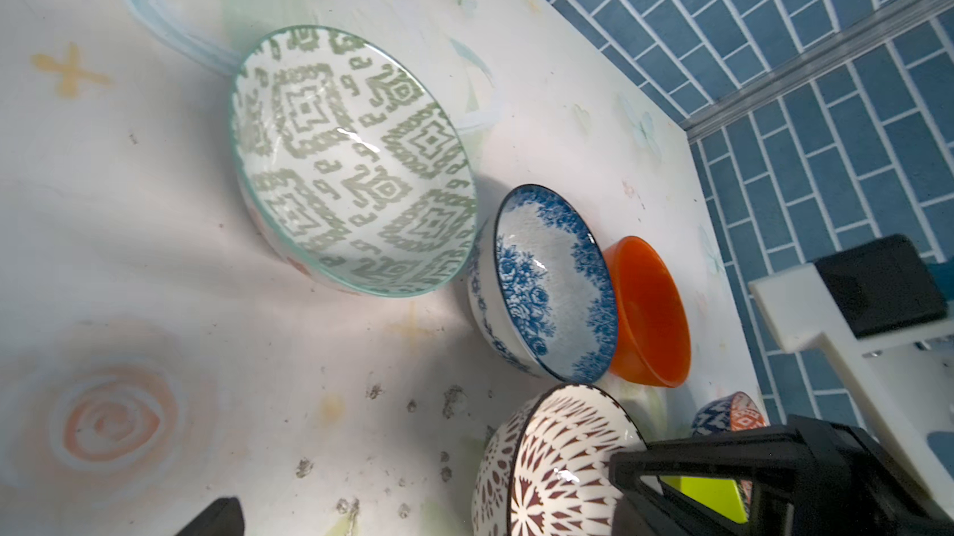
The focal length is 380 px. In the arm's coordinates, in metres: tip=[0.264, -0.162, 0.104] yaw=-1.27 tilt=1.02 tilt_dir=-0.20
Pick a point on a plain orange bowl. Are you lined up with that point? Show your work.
Plain orange bowl: at (656, 325)
Where the gripper would land if lowered straight down: (290, 476)
Offset right in the image ≈ 0.272 m
Offset up in the image ≈ 0.095 m
Image right, in the arm's axes = (cos(yaw), sin(yaw)) = (cos(-1.27), sin(-1.27)) = (0.296, -0.955)
Image up, in the arm's axes = (-sin(yaw), cos(yaw)) = (0.955, 0.296)
Move = offset right × image right + offset up × image up = 0.272 × (0.296, -0.955) + 0.095 × (0.955, 0.296) = (0.171, -0.232) m
Goal = tip + move = (0.264, -0.162) + (0.171, -0.232) = (0.435, -0.394) m
Distance to move = √(0.171² + (-0.232)²) = 0.288 m
Lined up (within 0.02 m)? 0.288 ≥ 0.02, so no
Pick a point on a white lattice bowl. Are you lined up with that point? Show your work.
White lattice bowl: at (546, 496)
Where the gripper would land if lowered straight down: (290, 476)
Offset right in the image ≈ 0.135 m
Offset up in the image ≈ -0.015 m
Image right, in the arm's axes = (cos(yaw), sin(yaw)) = (cos(-1.27), sin(-1.27)) = (0.296, -0.955)
Image up, in the arm's axes = (-sin(yaw), cos(yaw)) = (0.955, 0.296)
Move = offset right × image right + offset up × image up = 0.135 × (0.296, -0.955) + (-0.015) × (0.955, 0.296) = (0.026, -0.133) m
Goal = tip + move = (0.264, -0.162) + (0.026, -0.133) = (0.290, -0.295) m
Distance to move = √(0.026² + (-0.133)²) = 0.136 m
Lined up (within 0.02 m)? 0.136 ≥ 0.02, so no
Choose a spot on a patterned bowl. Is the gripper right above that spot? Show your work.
Patterned bowl: at (542, 301)
Where the gripper would land if lowered straight down: (290, 476)
Offset right in the image ≈ 0.152 m
Offset up in the image ≈ 0.096 m
Image right, in the arm's axes = (cos(yaw), sin(yaw)) = (cos(-1.27), sin(-1.27)) = (0.296, -0.955)
Image up, in the arm's axes = (-sin(yaw), cos(yaw)) = (0.955, 0.296)
Move = offset right × image right + offset up × image up = 0.152 × (0.296, -0.955) + 0.096 × (0.955, 0.296) = (0.137, -0.117) m
Goal = tip + move = (0.264, -0.162) + (0.137, -0.117) = (0.401, -0.279) m
Distance to move = √(0.137² + (-0.117)²) = 0.180 m
Lined up (within 0.02 m)? 0.180 ≥ 0.02, so no
